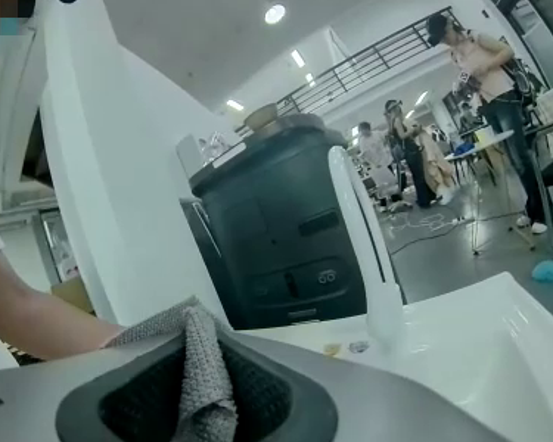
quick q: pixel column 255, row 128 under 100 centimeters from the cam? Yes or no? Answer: yes
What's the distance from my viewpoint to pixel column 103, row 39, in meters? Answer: 0.554
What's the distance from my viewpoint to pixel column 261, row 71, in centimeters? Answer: 484.8
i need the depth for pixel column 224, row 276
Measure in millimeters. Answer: 841
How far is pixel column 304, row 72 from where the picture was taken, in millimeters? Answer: 4969
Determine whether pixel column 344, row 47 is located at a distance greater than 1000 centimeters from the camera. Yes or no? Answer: no
